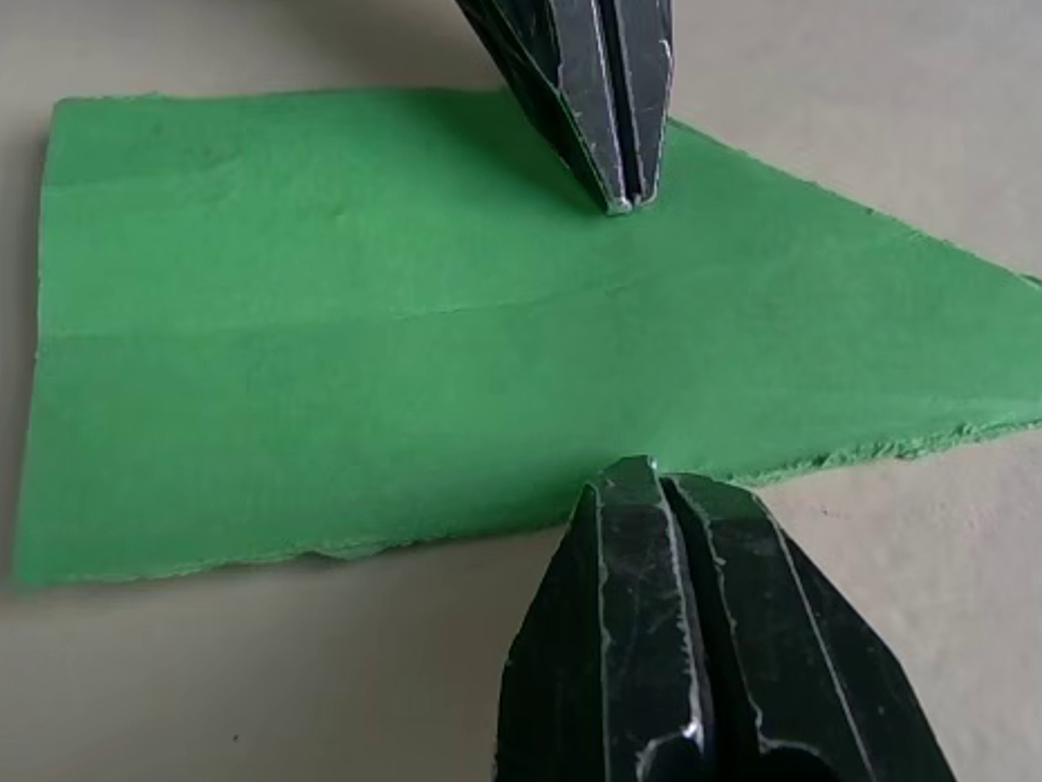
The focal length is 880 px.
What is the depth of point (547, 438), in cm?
10.6
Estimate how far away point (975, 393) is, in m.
0.109
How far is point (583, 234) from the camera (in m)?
0.122
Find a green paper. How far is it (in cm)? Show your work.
Pixel: (343, 326)
Edge pixels: (40, 343), (1028, 282)
Apparent size = sqrt((1028 - 40)^2 + (343 - 282)^2) = 990 px
Real size: about 12.8 cm
Distance from the camera = focal length * real size / apparent size = 880 * 12.8 / 990 = 11.4 cm
